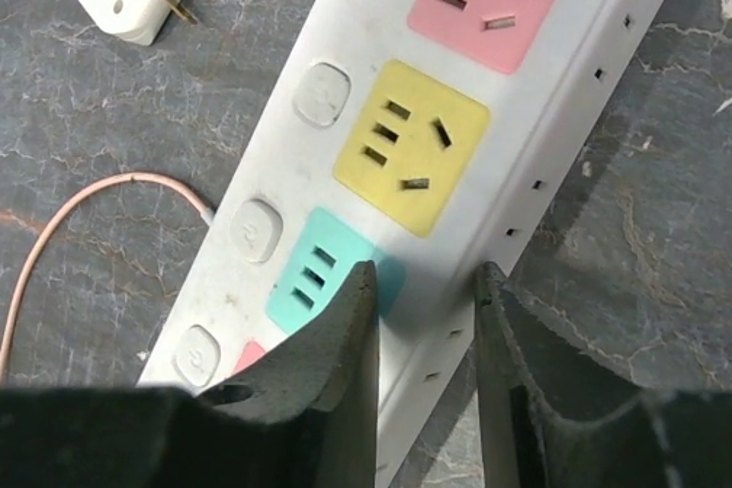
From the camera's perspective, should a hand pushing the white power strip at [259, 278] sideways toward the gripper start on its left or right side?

Left.

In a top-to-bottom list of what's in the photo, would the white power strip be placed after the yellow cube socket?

Yes.

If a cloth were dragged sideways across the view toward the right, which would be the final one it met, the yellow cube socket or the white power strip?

The yellow cube socket.

